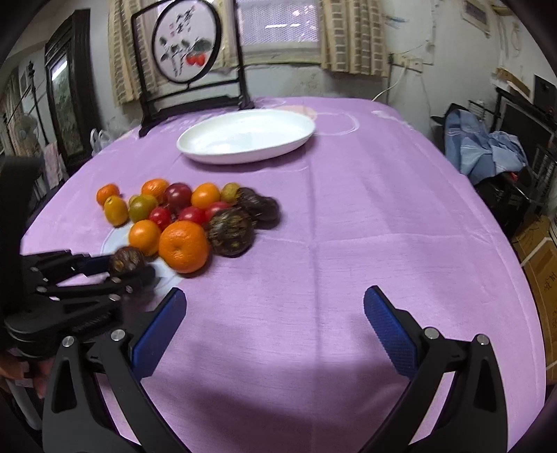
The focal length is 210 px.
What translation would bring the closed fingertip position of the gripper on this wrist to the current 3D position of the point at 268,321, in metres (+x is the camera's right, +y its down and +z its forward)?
(-0.006, 0.030, 0.014)

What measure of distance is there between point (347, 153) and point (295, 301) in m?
0.259

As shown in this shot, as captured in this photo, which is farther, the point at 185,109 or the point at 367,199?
the point at 185,109

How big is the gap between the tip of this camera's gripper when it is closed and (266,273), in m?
0.046

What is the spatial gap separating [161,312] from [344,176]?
258mm

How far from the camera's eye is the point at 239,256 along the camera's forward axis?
19.0 centimetres

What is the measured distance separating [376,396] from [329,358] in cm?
4.5

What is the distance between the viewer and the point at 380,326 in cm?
8.5

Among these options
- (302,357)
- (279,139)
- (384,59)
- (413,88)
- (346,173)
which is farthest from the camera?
(413,88)

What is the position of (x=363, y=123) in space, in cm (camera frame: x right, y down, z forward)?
(19.2, -22.9, 40.4)

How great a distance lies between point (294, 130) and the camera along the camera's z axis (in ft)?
1.274

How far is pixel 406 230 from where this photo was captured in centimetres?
18.7

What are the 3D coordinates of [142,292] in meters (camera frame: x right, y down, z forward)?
(-0.123, 0.060, 0.164)

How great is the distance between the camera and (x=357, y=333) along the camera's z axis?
129 millimetres

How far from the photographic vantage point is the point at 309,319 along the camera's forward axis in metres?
0.141

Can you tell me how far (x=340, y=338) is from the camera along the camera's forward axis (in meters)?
0.128

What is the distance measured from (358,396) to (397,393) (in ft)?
0.091

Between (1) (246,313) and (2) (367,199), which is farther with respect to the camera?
(2) (367,199)

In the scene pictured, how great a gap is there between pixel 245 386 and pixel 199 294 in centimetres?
8.4

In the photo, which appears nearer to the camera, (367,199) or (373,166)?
(367,199)

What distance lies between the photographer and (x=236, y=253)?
0.615 feet

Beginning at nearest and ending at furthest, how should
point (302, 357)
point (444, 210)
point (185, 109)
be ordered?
point (302, 357) < point (444, 210) < point (185, 109)

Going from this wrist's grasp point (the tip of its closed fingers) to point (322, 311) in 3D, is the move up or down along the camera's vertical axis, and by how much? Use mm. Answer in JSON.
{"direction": "down", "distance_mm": 24}

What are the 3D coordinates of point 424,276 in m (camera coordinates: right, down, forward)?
(0.127, 0.041, 0.148)

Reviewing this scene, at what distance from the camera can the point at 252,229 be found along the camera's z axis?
19.4 centimetres

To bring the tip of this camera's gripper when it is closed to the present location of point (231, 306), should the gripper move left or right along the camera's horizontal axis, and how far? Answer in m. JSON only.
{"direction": "left", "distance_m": 0.035}
